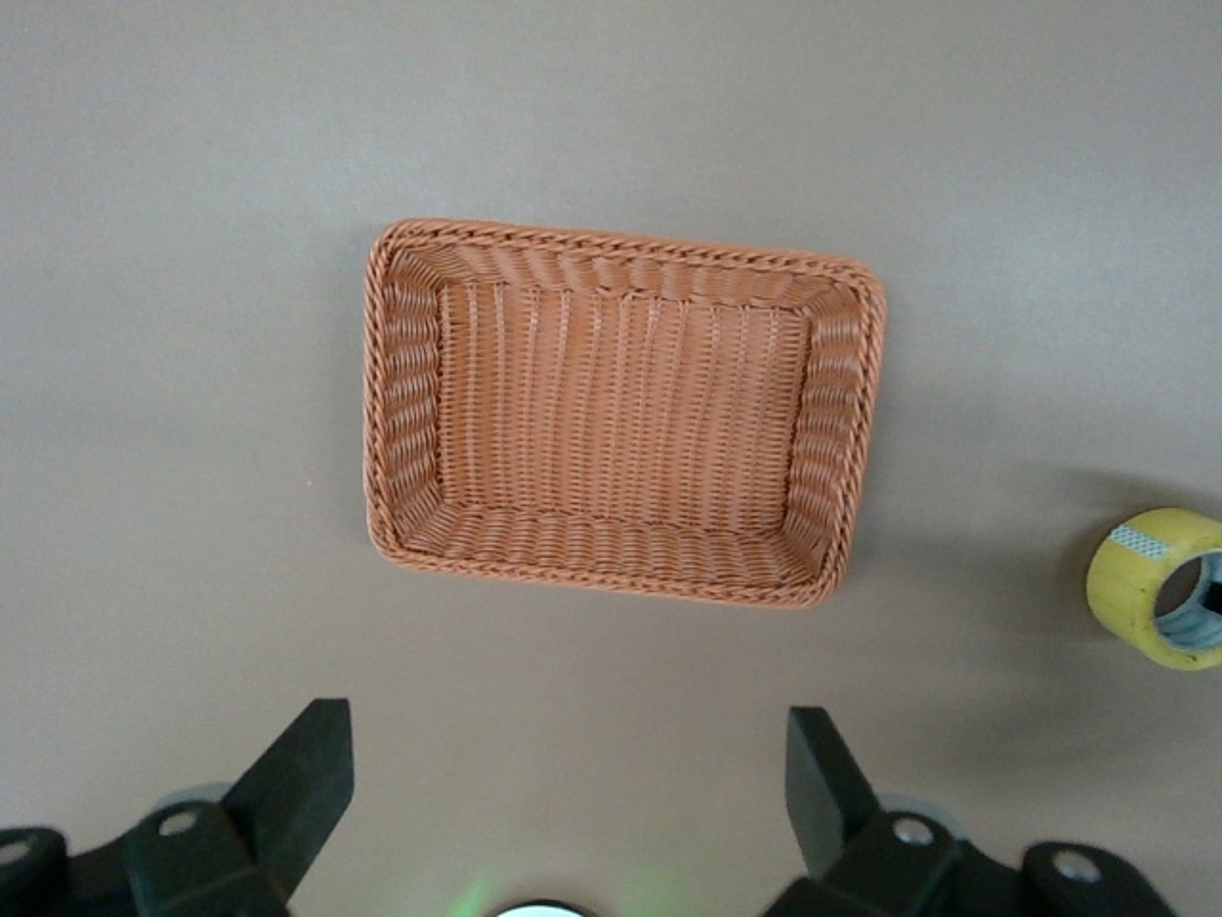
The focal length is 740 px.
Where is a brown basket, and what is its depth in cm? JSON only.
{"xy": [617, 411], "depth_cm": 56.6}
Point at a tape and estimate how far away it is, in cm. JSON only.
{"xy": [1135, 562], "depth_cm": 53.6}
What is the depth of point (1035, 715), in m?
0.616
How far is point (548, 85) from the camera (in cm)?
51.7
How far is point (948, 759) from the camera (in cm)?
62.7
